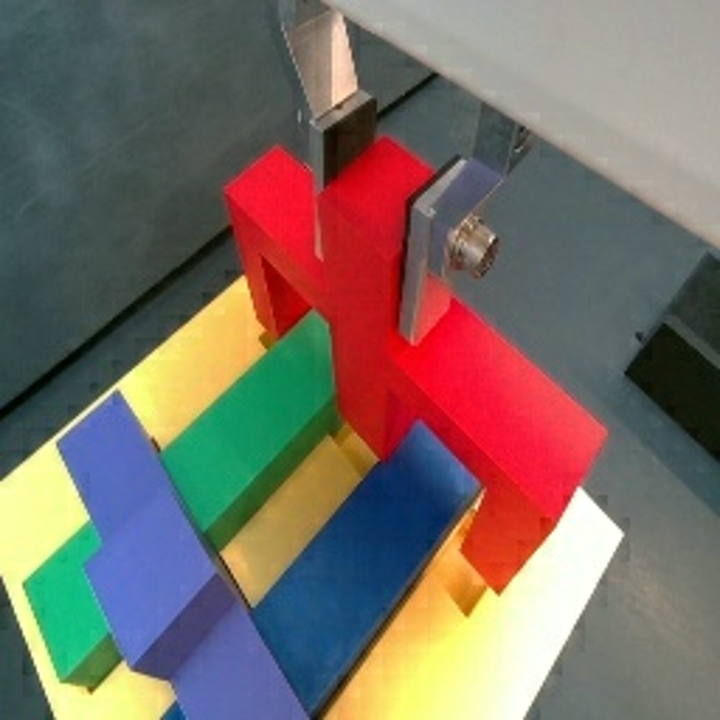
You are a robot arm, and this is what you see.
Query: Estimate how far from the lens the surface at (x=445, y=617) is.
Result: Around 0.20m
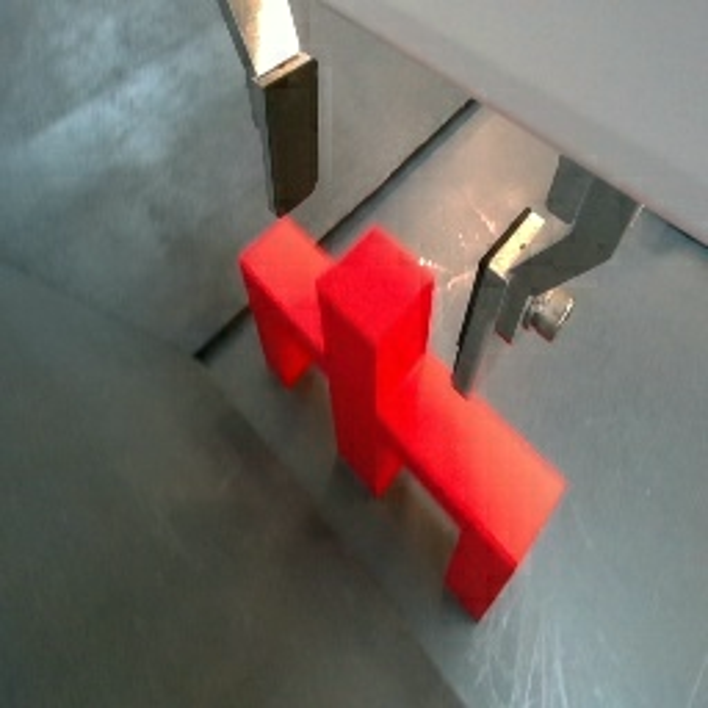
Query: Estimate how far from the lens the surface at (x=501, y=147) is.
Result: Around 0.34m
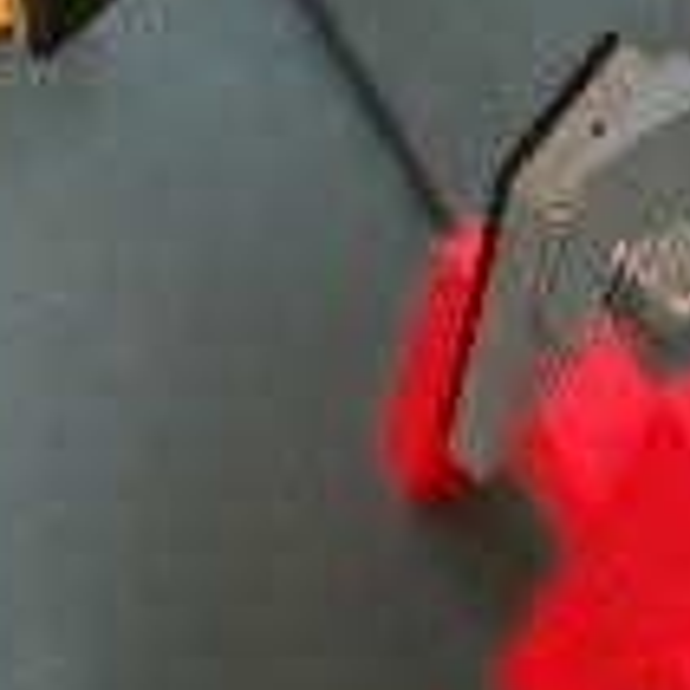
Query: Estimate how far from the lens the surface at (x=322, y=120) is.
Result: Around 0.37m
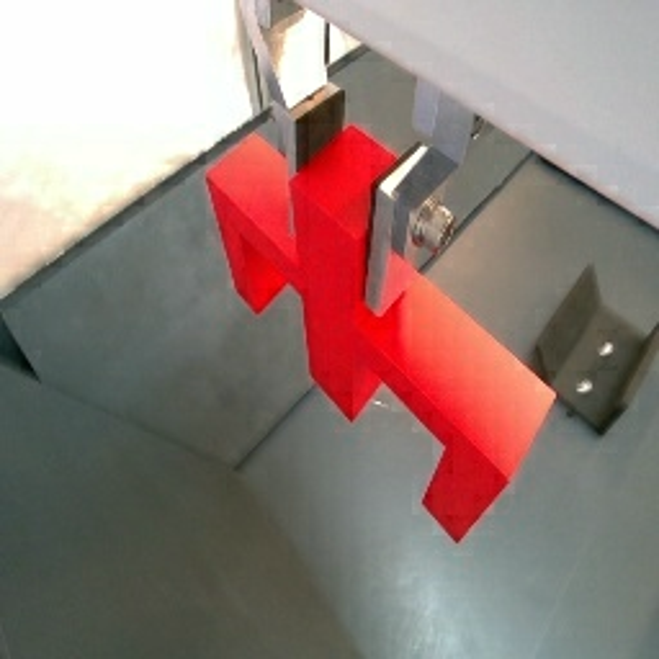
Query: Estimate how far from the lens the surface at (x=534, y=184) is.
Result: Around 0.57m
